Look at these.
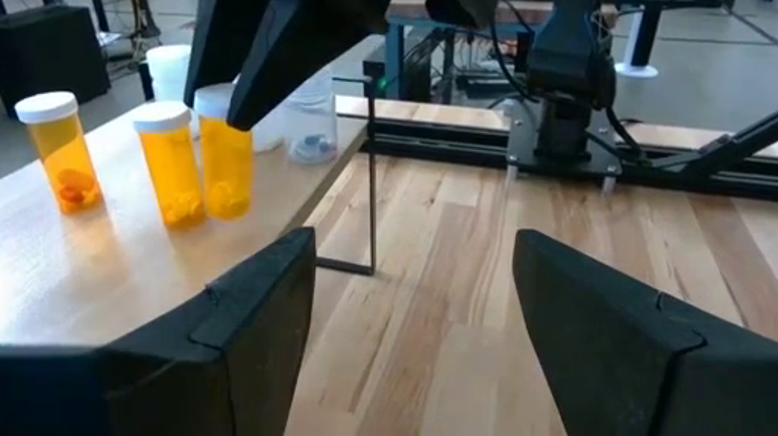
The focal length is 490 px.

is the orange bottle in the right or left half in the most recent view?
left
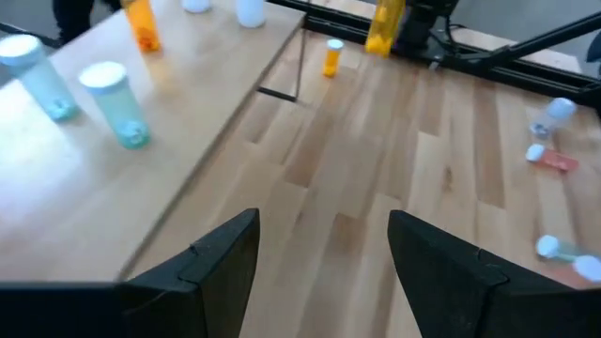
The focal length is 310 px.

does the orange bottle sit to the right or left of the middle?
left
